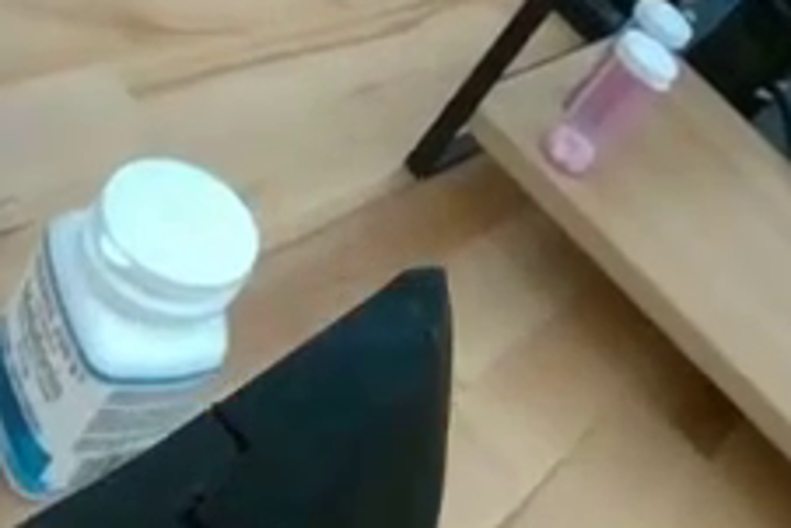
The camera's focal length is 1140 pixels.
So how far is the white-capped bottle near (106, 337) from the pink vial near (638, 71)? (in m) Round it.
Roughly 0.24 metres
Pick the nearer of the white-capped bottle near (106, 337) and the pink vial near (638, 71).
The white-capped bottle
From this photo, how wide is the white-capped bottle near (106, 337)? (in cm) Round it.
Roughly 5 centimetres
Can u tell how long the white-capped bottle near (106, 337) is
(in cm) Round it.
Roughly 9 centimetres
